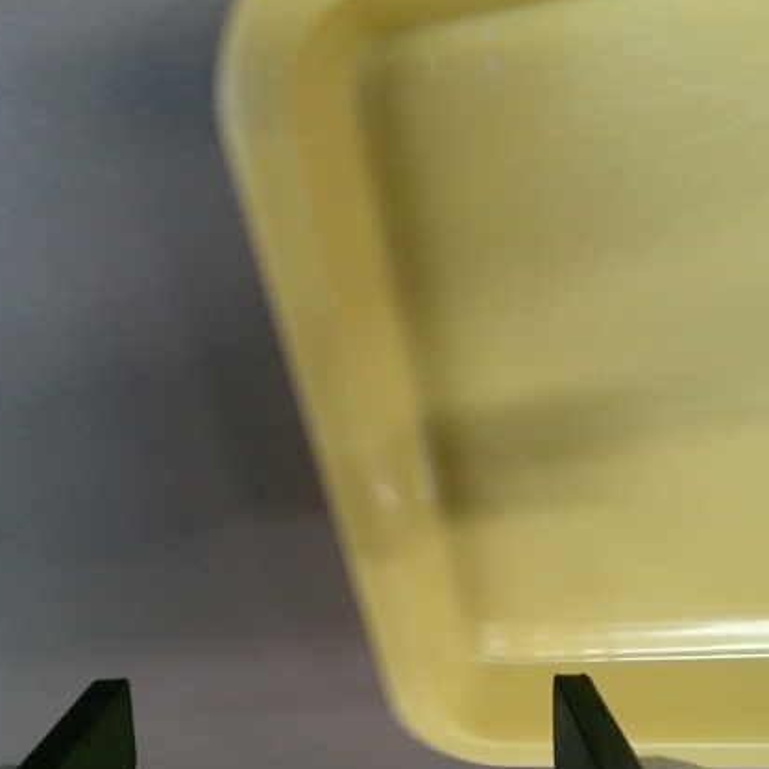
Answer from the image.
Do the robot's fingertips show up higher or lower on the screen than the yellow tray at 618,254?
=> Lower
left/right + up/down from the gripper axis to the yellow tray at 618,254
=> Right 7.1 cm and up 10.2 cm
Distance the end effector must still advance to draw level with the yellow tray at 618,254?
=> 3.5 cm
